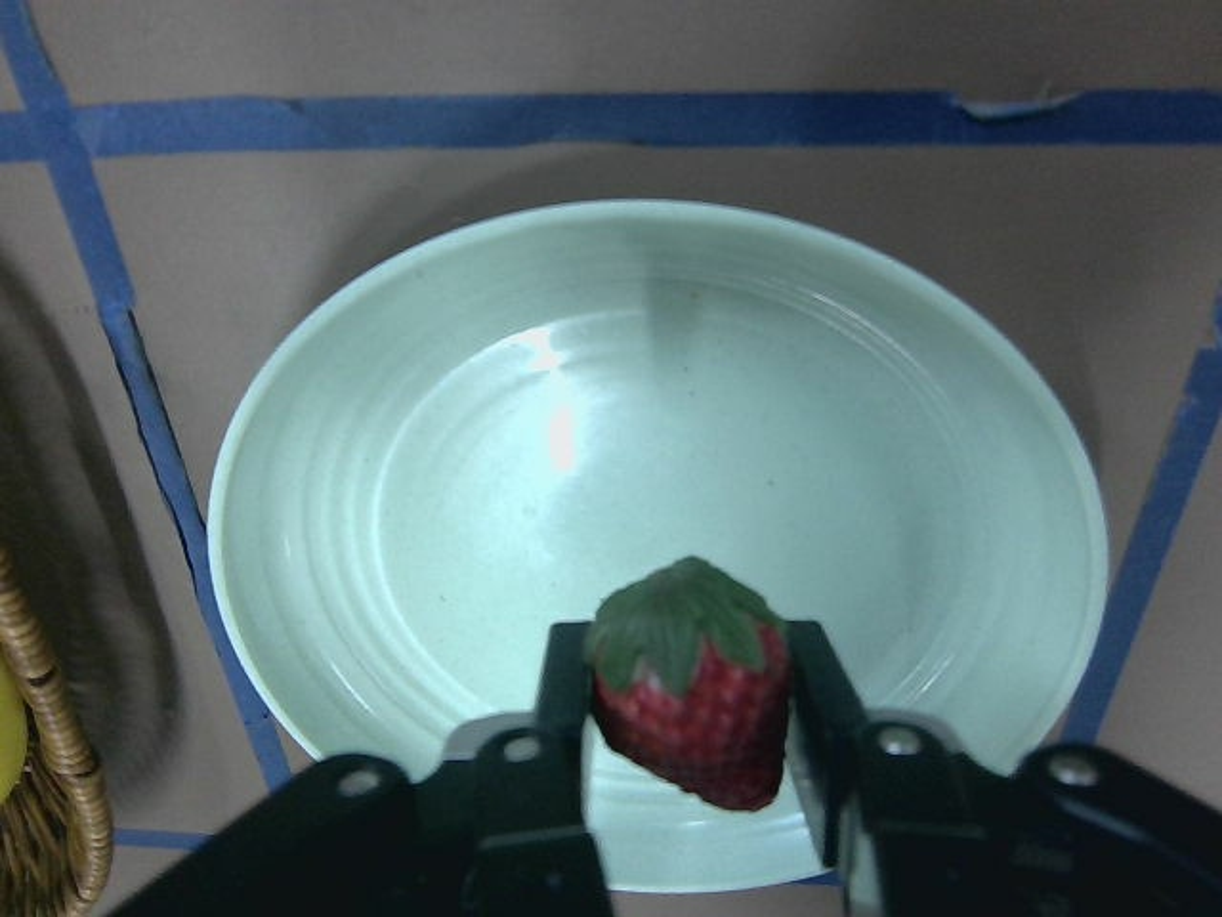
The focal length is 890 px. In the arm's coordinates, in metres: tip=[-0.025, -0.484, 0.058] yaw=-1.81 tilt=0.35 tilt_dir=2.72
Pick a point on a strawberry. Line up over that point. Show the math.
Strawberry: pixel (684, 648)
Going straight down, the gripper lands at: (690, 671)
Gap right in the picture ≈ -0.001 m
Gap up in the picture ≈ 0.020 m
Picture right, in the arm's axes = (cos(yaw), sin(yaw)) = (cos(-1.81), sin(-1.81)) = (-0.237, -0.972)
Picture up, in the arm's axes = (-sin(yaw), cos(yaw)) = (0.972, -0.237)
Move = gap right * picture right + gap up * picture up = -0.001 * (-0.237, -0.972) + 0.020 * (0.972, -0.237) = (0.020, -0.004) m
New position = tip + move = (-0.025, -0.484) + (0.020, -0.004) = (-0.005, -0.488) m
Distance to move = sqrt(0.020^2 + (-0.004)^2) = 0.02040 m
Lined up to begin with (within 0.02 m)? 0.02040 >= 0.02, so no
